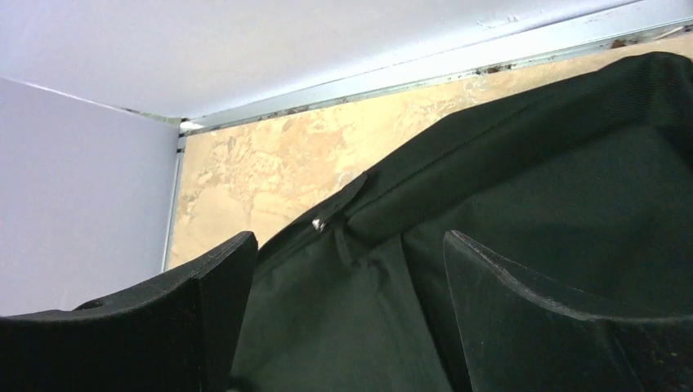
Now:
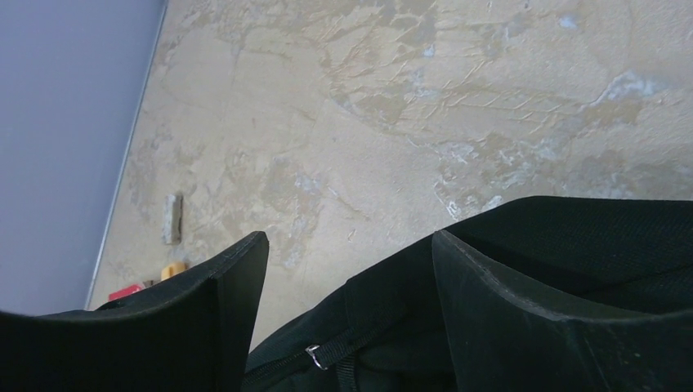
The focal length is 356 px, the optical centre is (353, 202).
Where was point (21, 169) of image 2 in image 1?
hidden
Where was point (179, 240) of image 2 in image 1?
hidden
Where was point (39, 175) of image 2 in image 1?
hidden
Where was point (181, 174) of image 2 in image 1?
hidden
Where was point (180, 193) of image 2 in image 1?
hidden
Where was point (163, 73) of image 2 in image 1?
[187, 221]
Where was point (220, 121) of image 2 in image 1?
hidden
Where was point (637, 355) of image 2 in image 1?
on the gripper
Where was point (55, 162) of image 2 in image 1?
hidden
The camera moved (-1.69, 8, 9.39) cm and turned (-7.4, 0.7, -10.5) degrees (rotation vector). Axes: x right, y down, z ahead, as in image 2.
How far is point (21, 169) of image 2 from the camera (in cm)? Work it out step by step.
Match in image 1: hidden, so can't triangulate
Depth ~ 49.5 cm
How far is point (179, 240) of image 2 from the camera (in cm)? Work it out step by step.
Match in image 1: hidden, so can't triangulate
Depth ~ 37.8 cm
